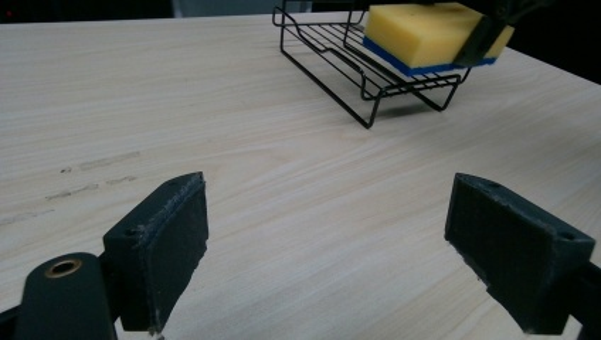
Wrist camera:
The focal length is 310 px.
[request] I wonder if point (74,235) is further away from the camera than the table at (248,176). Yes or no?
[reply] No.
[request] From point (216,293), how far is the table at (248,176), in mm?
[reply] Approx. 92 mm.
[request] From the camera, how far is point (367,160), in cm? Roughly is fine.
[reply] Approx. 26 cm.
